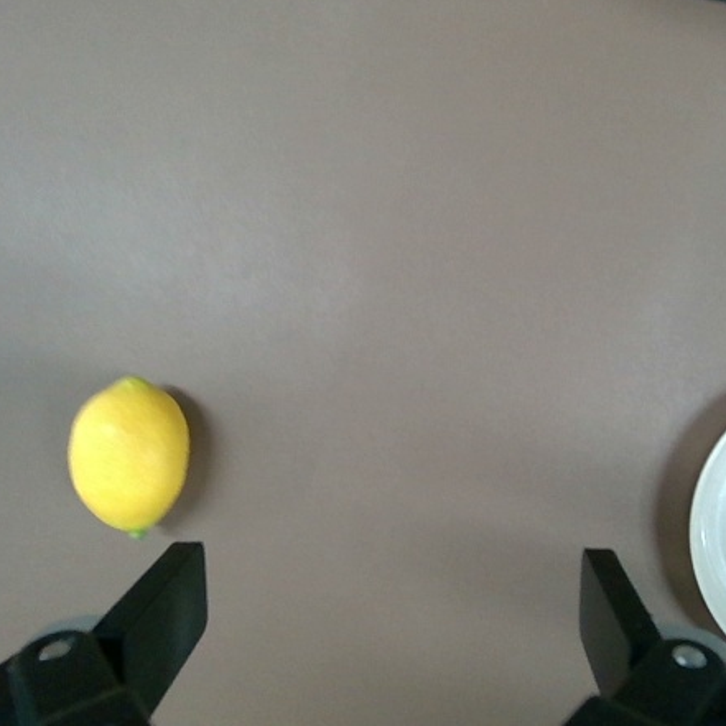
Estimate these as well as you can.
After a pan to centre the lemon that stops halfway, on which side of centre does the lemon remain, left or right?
left

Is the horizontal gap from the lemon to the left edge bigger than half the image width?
no

